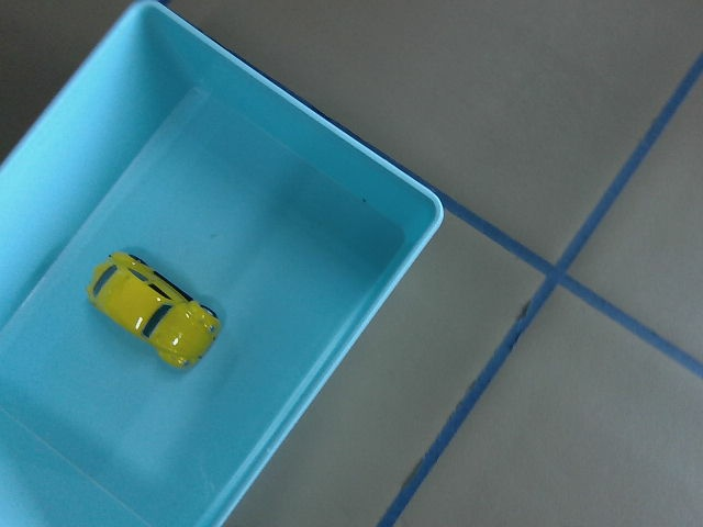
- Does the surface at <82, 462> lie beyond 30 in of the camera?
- Nope
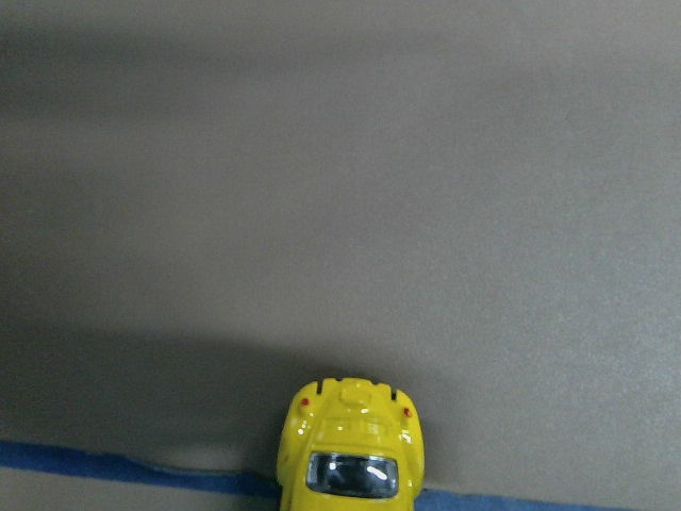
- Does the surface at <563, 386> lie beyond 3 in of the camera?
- Yep
